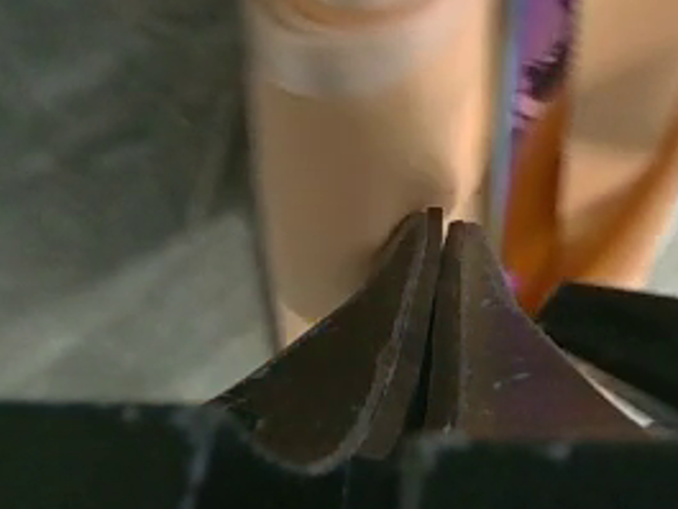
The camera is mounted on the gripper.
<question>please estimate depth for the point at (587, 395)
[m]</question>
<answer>0.083 meters</answer>
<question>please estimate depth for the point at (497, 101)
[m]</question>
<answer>0.146 meters</answer>
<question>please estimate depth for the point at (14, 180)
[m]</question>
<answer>0.122 meters</answer>
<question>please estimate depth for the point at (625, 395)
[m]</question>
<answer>0.143 meters</answer>
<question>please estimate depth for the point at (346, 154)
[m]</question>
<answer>0.114 meters</answer>
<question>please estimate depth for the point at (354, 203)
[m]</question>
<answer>0.123 meters</answer>
